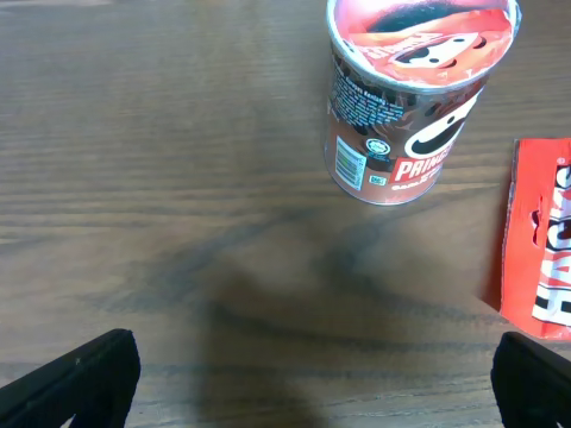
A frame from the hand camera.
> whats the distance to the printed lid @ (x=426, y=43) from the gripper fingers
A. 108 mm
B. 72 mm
A
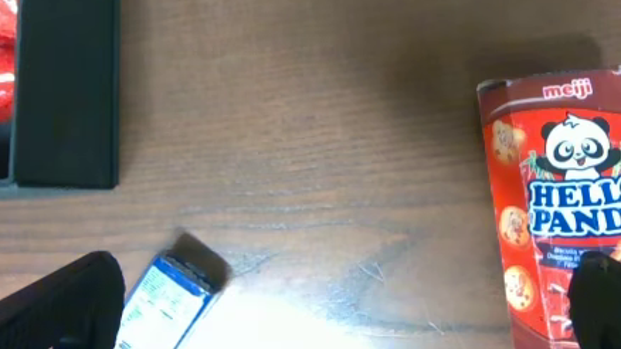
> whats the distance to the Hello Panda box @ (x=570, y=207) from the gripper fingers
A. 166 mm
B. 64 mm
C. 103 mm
A
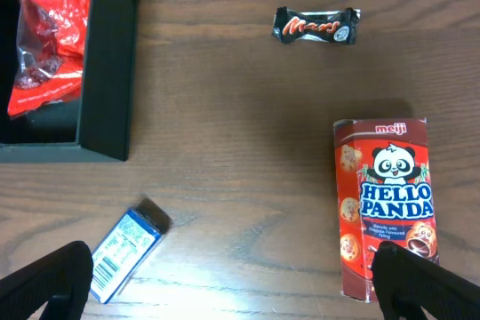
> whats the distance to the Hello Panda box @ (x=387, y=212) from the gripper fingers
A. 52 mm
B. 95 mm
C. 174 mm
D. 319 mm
C
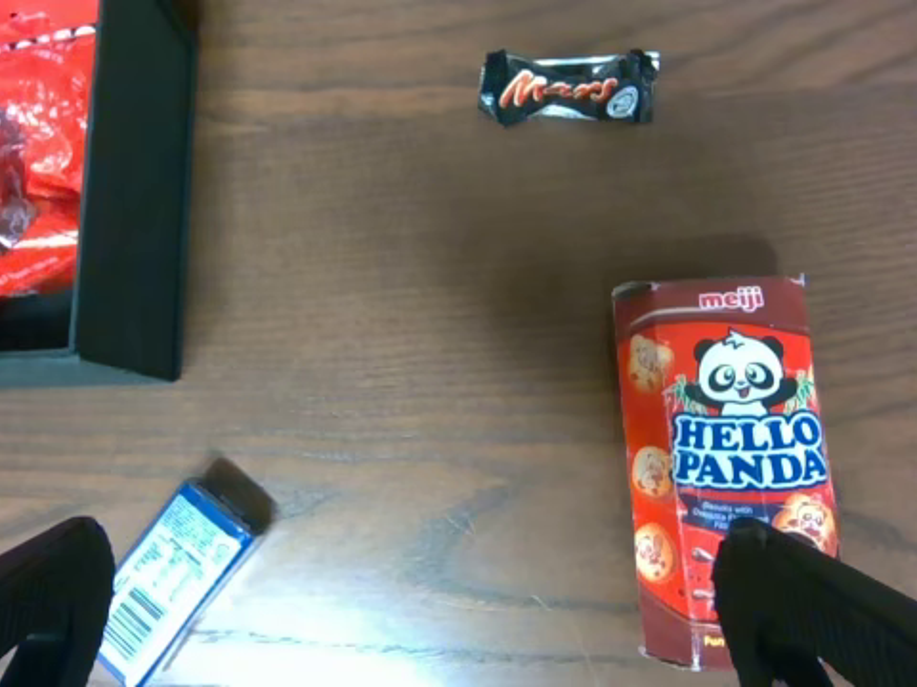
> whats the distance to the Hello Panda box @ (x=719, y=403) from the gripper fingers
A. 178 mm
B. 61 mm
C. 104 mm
A
